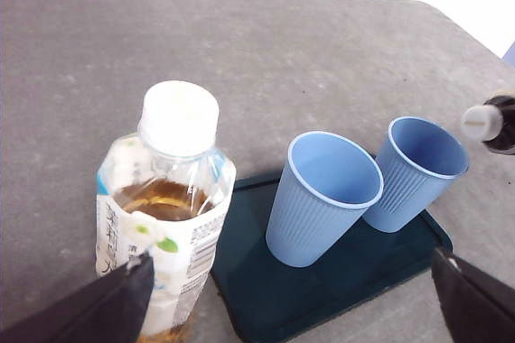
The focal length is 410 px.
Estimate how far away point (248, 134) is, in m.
0.500
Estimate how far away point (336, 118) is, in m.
0.582
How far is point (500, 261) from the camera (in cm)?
48.0
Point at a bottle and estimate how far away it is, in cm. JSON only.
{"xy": [165, 180], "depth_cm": 18.3}
